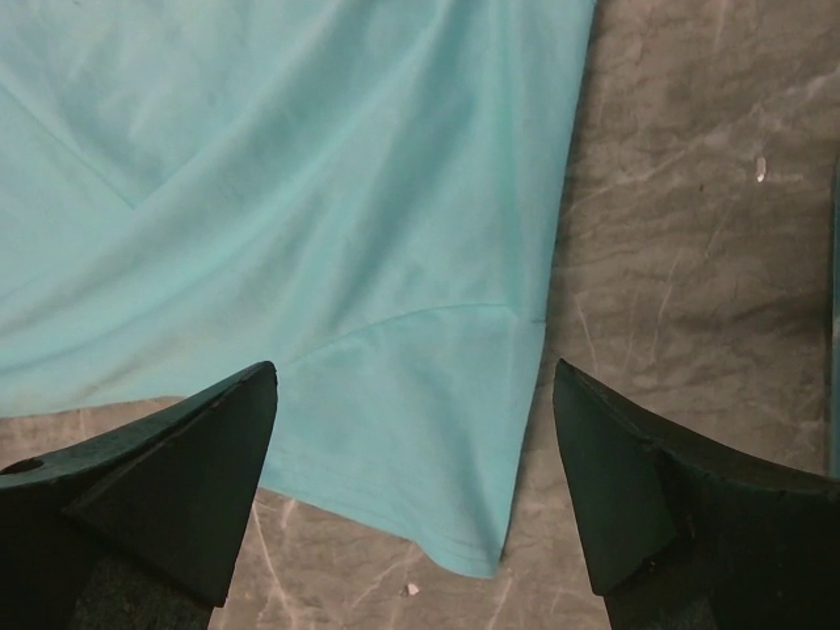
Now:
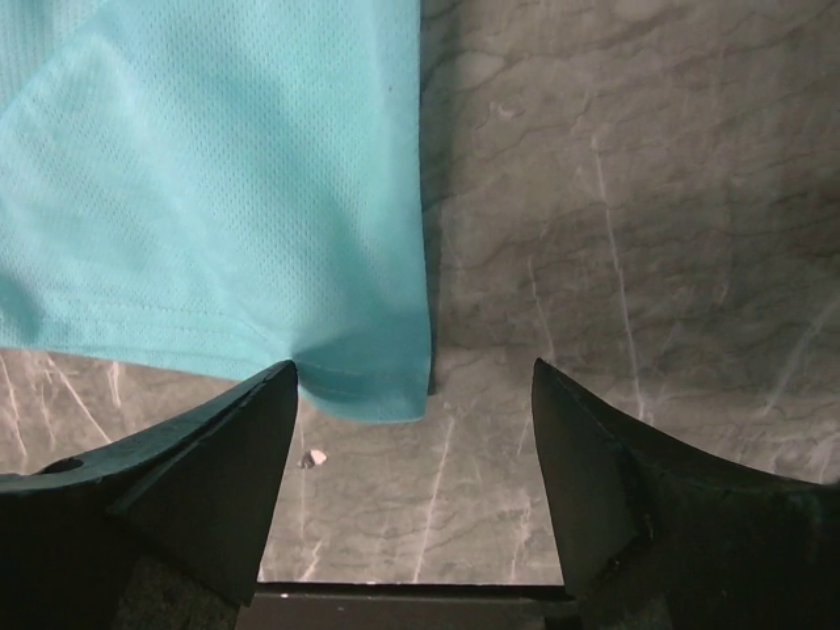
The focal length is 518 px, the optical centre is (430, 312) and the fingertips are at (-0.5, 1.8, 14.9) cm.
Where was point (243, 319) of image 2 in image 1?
[394, 493]
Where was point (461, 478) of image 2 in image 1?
[509, 622]
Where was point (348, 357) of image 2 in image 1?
[453, 528]
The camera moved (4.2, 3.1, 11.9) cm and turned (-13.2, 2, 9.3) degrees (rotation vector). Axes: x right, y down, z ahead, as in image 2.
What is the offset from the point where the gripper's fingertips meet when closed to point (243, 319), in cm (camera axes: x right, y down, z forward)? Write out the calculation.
Same point in image 1: (394, 493)
Lens distortion: small
Corrected for the turn = (394, 493) rotated by (13.2, -2, -9.3) degrees = (397, 372)
Shift in x = 397 − 243 = 154 px
Pixels from centre = 397 − 430 = -33 px
Depth = (focal length × move right − pixels from centre × move ahead) / shift = (518 × 4.2 − (-33) × 11.9) / 154 = (2175.6 − (-392.7)) / 154 = 2568.3 / 154 = 16.7 cm
Right of the camera = (x − centre x) × depth / focal length = (243 − 430) × 16.7 / 518 = -6.0 cm
Down from the camera = (y − centre y) × depth / focal length = (319 − 312) × 16.7 / 518 = 0.2 cm
Offset = (right, down, depth) − fingertips = (-6.0, 0.2, 16.7) − (-0.5, 1.8, 14.9) = (-5.5, -1.6, 1.8) cm
Between the fingers? no
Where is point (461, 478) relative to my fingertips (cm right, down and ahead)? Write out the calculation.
Same point in image 1: (509, 622)
Lens distortion: small
Corrected for the turn = (509, 622) rotated by (13.2, -2, -9.3) degrees = (519, 463)
Shift in x = 519 − 461 = 58 px
Pixels from centre = 519 − 430 = 89 px
Depth = (focal length × move right − pixels from centre × move ahead) / shift = (518 × 4.2 − 89 × 11.9) / 58 = (2175.6 − 1059.1) / 58 = 1116.5 / 58 = 19.2 cm
Right of the camera = (x − centre x) × depth / focal length = (461 − 430) × 19.2 / 518 = 1.1 cm
Down from the camera = (y − centre y) × depth / focal length = (478 − 312) × 19.2 / 518 = 6.2 cm
Offset = (right, down, depth) − fingertips = (1.1, 6.2, 19.2) − (-0.5, 1.8, 14.9) = (1.6, 4.4, 4.3) cm
Between the fingers? no
